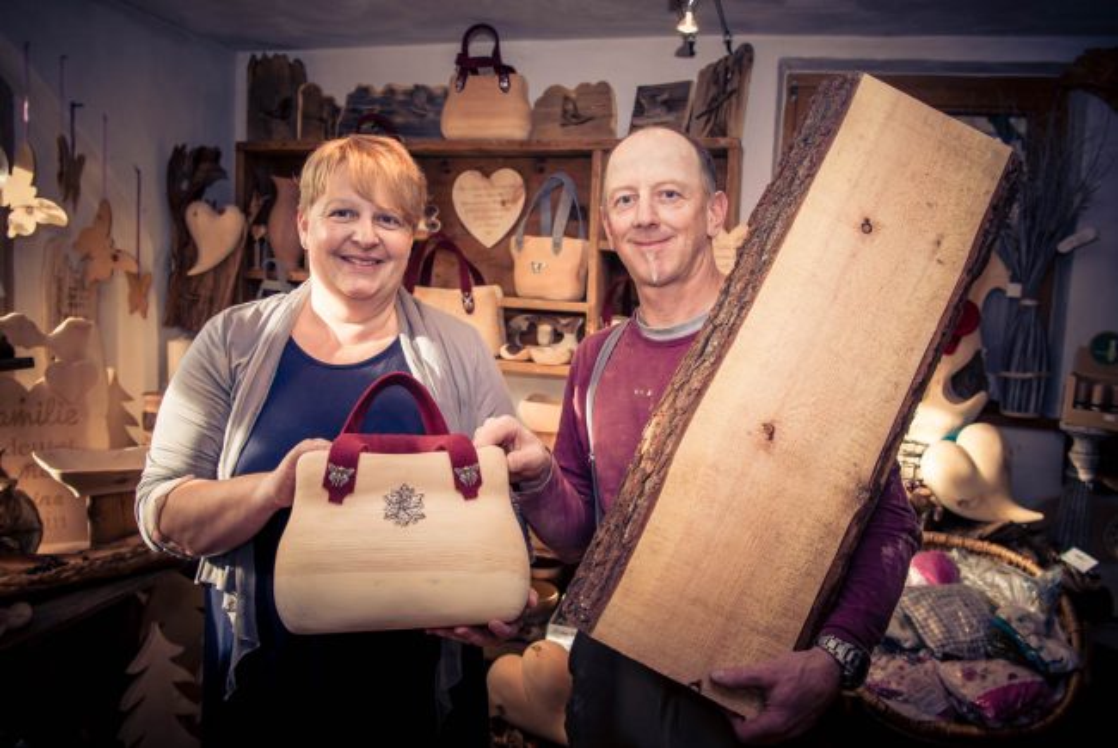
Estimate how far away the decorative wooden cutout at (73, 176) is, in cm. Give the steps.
Opposite edges: (66, 135), (66, 205)
True size ≈ 28.7 cm
Size in pixels = 205 − 135 = 70 px
Focal length ≈ 730 px
Distance = focal length × true size / size in pixels = 730 × 28.7 / 70 = 299.3 cm
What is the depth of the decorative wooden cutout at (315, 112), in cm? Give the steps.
Opposite edges: (316, 83), (316, 143)
True size ≈ 31.8 cm
Size in pixels = 143 − 83 = 60 px
Distance = focal length × true size / size in pixels = 730 × 31.8 / 60 = 386.9 cm
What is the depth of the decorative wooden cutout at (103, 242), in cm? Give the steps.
Opposite edges: (101, 199), (136, 272)
True size ≈ 34.9 cm
Size in pixels = √((136 − 101)² + (272 − 199)²) = 81 px
Distance = focal length × true size / size in pixels = 730 × 34.9 / 81 = 314.5 cm
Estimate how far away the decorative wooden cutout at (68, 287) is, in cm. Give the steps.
Opposite edges: (55, 236), (58, 325)
True size ≈ 36.8 cm
Size in pixels = √((58 − 55)² + (325 − 236)²) = 89 px
Distance = focal length × true size / size in pixels = 730 × 36.8 / 89 = 301.8 cm
